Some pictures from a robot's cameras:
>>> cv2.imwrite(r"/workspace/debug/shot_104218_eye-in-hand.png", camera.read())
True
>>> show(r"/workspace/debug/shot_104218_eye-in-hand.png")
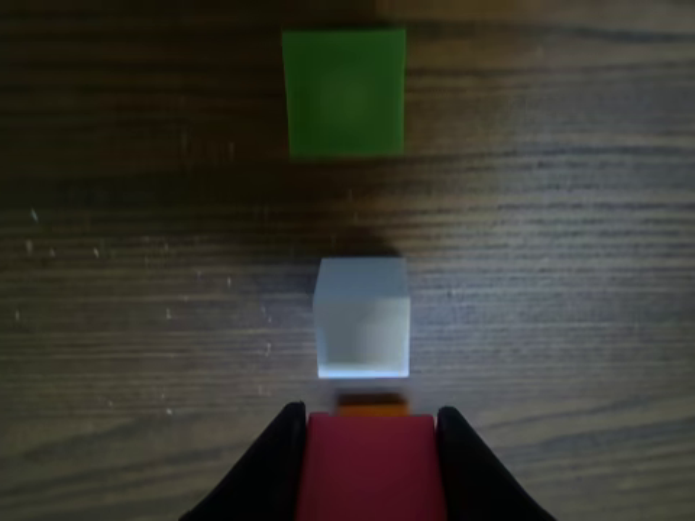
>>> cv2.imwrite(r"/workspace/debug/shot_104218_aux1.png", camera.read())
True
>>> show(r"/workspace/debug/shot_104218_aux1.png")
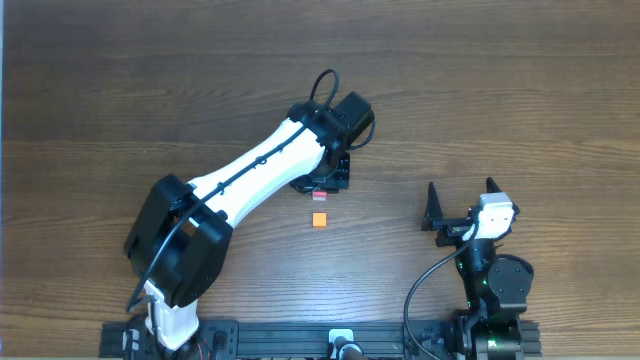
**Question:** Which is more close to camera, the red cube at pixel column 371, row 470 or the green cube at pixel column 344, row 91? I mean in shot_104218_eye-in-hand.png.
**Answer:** the red cube

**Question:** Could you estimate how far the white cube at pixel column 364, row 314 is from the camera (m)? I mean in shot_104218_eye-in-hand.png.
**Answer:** about 0.125 m

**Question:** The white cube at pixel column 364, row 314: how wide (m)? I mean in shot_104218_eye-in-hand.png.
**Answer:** about 0.025 m

